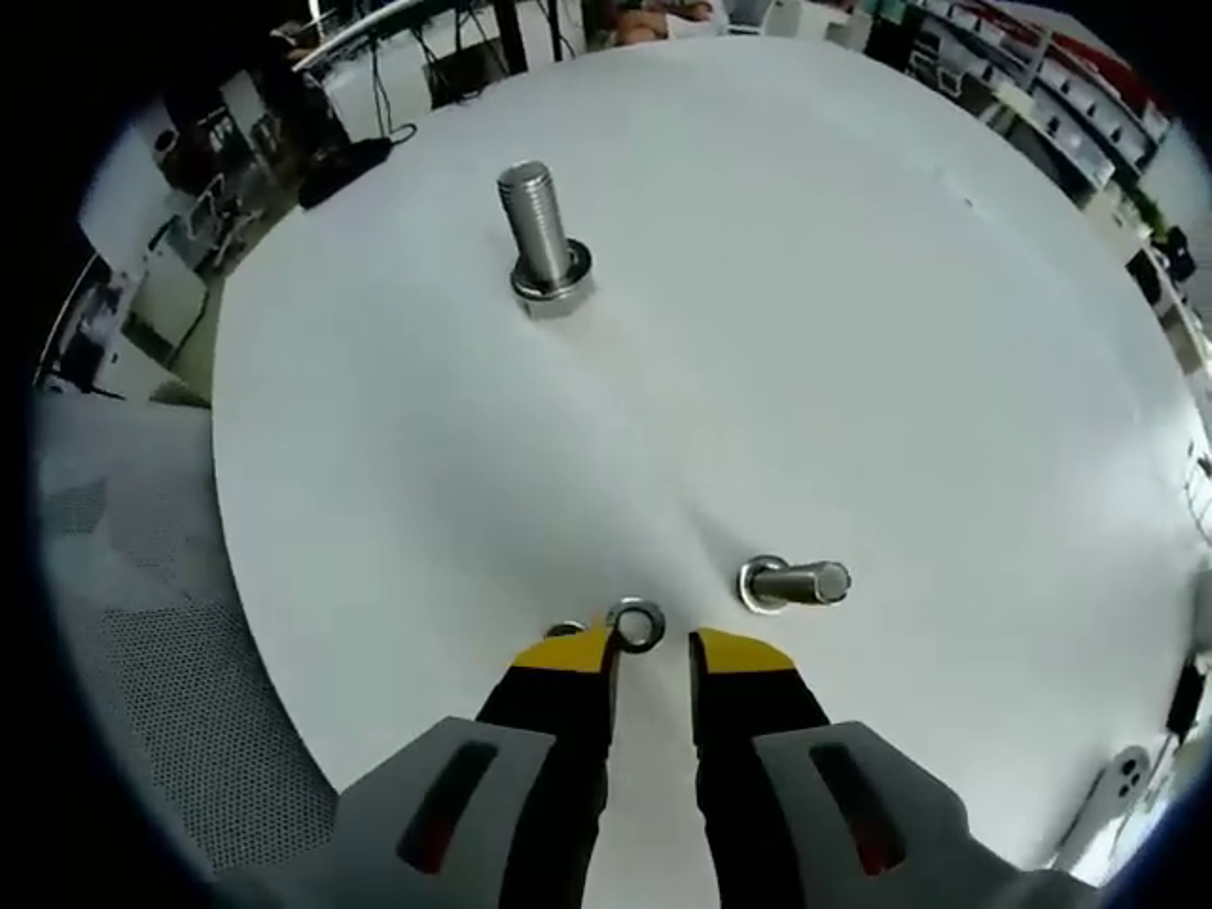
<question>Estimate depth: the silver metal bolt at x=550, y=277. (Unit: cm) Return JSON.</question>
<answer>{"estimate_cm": 14.8}</answer>
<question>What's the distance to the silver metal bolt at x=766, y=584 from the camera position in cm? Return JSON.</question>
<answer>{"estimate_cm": 10.5}</answer>
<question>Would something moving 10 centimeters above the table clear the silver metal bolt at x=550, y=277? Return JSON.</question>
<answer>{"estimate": true}</answer>
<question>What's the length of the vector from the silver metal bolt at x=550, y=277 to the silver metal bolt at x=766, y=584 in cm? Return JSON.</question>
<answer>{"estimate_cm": 13.6}</answer>
